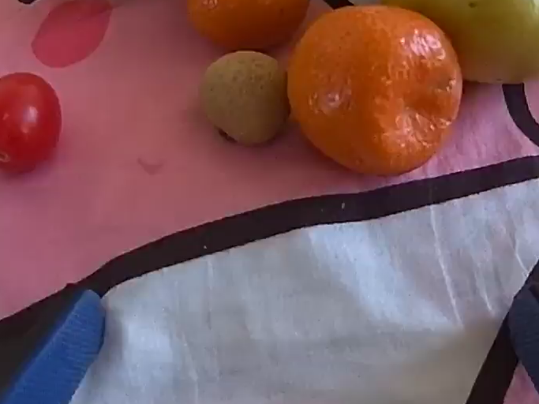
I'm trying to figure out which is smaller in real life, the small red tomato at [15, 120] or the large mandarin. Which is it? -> small red tomato
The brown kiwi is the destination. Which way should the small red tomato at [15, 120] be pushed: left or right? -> right
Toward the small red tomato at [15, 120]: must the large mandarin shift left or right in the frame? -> left
